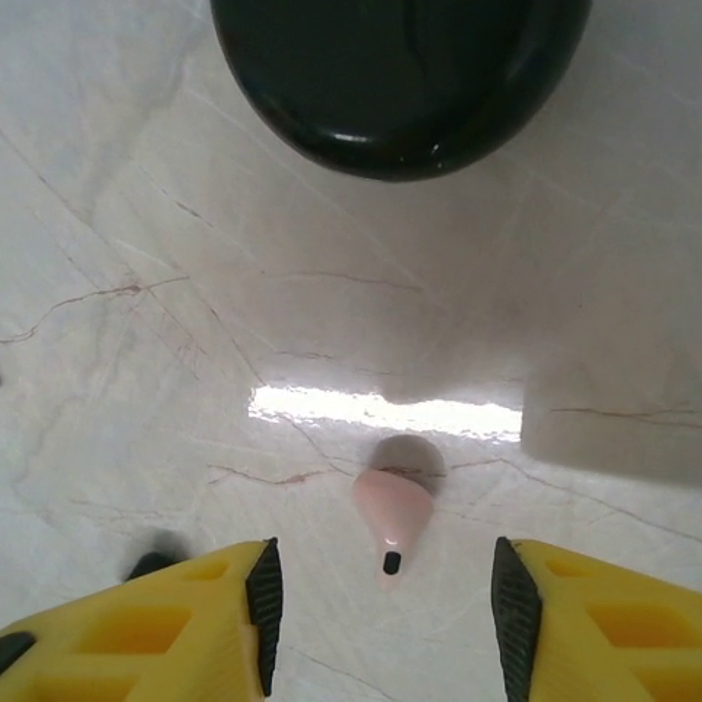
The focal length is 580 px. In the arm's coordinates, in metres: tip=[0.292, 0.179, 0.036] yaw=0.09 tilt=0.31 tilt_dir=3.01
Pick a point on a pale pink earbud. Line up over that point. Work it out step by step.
Pale pink earbud: pixel (394, 505)
Spot straight below the gripper: (423, 479)
Gap right in the picture ≈ -0.005 m
Gap up in the picture ≈ -0.005 m
Picture right, in the arm's axes = (cos(yaw), sin(yaw)) = (cos(0.09), sin(0.09)) = (0.996, 0.090)
Picture up, in the arm's axes = (-sin(yaw), cos(yaw)) = (-0.090, 0.996)
Move = gap right × picture right + gap up × picture up = -0.005 × (0.996, 0.090) + (-0.005) × (-0.090, 0.996) = (-0.005, -0.005) m
Goal = tip + move = (0.292, 0.179) + (-0.005, -0.005) = (0.287, 0.174) m
Length of the move = √((-0.005)² + (-0.005)²) = 0.007 m
Lined up to begin with (within 0.02 m)? 0.007 < 0.02, so yes
